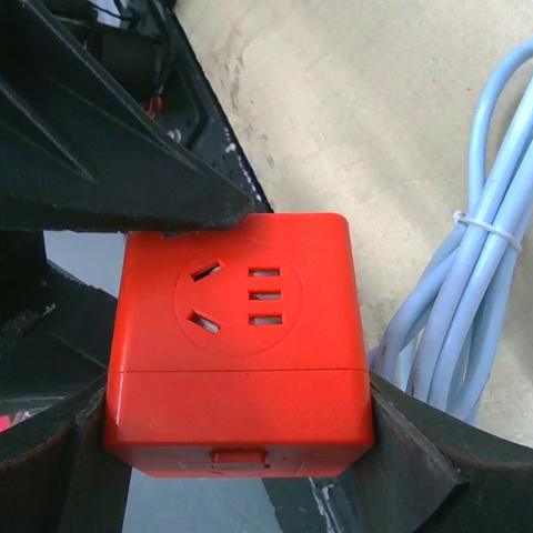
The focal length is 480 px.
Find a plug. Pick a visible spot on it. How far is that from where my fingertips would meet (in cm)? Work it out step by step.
Where the fingertips would meet: at (241, 359), depth ≈ 14.8 cm
Plug: at (237, 394), depth ≈ 10.6 cm
Ahead = object depth − fingertip depth = 10.6 − 14.8 = -4.2 cm
Right of the fingertips ≈ 0.0 cm
Down from the fingertips ≈ 0.1 cm
Total distance = √(ahead² + right² + down²) = √((-4.2)² + 0.0² + 0.1²) = 4.2 cm
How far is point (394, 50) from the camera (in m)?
0.25
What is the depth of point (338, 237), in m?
0.13
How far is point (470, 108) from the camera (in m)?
0.22
